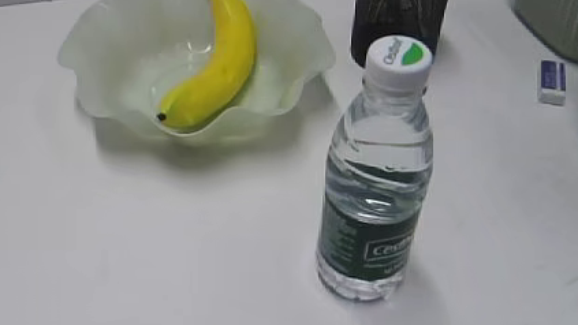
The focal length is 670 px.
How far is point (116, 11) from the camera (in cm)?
57.9
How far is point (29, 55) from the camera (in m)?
0.61
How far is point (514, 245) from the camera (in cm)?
46.9
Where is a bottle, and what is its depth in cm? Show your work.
Pixel: (376, 193)
Edges: (327, 162), (430, 173)
Span in pixels = sqrt((430 - 327)^2 + (173 - 162)^2) = 104 px
True span: about 5.6 cm
Depth = focal length * true span / span in pixels = 670 * 5.6 / 104 = 36.1 cm
